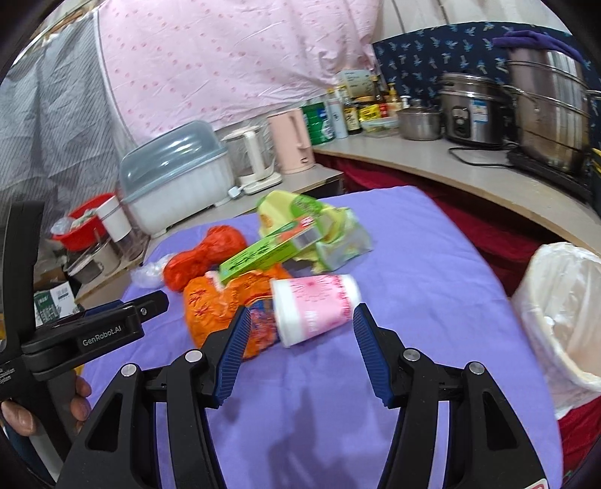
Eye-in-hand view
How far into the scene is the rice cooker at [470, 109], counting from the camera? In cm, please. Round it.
48 centimetres.
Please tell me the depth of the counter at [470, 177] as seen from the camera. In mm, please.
398 millimetres.
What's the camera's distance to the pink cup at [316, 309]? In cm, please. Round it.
22 centimetres.
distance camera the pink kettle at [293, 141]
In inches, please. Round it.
31 inches.
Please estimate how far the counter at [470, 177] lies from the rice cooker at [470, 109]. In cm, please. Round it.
33 centimetres.
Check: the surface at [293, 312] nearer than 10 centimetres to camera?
No.
